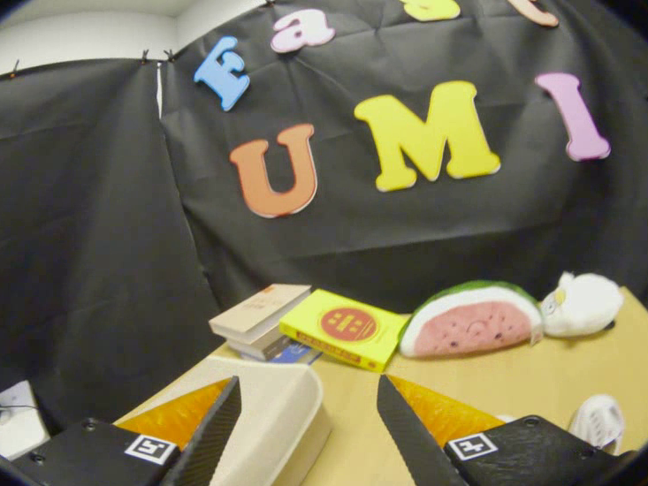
[request] What is the depth value of the pale wooden tabletop at pixel <537, 380>, in cm? Use a full sentence.
[reply] The pale wooden tabletop at pixel <537, 380> sits 33.4 centimetres from the camera.
[request] The point at <195, 341> or the plush watermelon slice at pixel <471, 322>, which one's closer? Use a full sentence.
[reply] From the camera's viewpoint, the closer of the plush watermelon slice at pixel <471, 322> and the point at <195, 341> is the plush watermelon slice at pixel <471, 322>.
[request] Would you say the yellow book at pixel <343, 329> sits under 100 centimetres away from the camera?
[reply] Yes
[request] How far is it from the plush watermelon slice at pixel <471, 322> over to the cream storage box at pixel <281, 433>, in cm? Use a full sentence.
[reply] A straight line from the plush watermelon slice at pixel <471, 322> to the cream storage box at pixel <281, 433> would be 40.1 centimetres long.
[request] Depth estimate for the cream storage box at pixel <281, 433>, please. (Unit: cm) Use a full sentence.
[reply] The picture puts the cream storage box at pixel <281, 433> at a depth of 25.2 centimetres.
[request] What's the camera depth reading for the point at <319, 99>, in cm? Use a full sentence.
[reply] The camera sees the point at <319, 99> at a depth of 76.7 centimetres.
